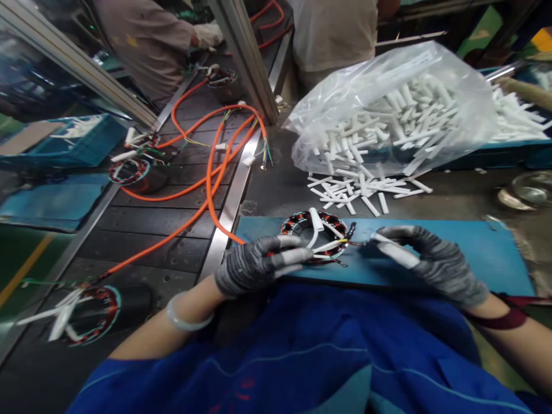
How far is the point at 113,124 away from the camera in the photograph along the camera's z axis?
746mm

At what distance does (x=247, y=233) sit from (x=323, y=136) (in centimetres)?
30.5

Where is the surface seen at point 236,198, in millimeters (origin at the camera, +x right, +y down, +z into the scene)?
(-106, -29, 482)

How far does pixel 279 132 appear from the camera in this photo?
0.556 meters

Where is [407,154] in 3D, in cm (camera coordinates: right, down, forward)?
(25.0, -13.3, 33.4)

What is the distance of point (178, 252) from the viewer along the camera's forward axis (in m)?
0.454

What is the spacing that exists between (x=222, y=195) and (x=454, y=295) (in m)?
0.495

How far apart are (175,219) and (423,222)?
59.2 centimetres

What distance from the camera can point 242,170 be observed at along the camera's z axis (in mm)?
525

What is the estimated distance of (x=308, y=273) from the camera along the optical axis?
35.3cm

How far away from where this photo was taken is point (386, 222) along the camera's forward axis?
35.9 cm

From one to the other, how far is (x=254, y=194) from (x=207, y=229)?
16.6cm

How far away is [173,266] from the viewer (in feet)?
1.430

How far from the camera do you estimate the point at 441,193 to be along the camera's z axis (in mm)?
367

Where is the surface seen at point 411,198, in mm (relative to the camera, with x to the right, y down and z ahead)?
(289, -23, 374)

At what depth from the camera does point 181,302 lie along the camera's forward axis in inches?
11.15

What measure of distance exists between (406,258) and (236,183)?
0.435 m
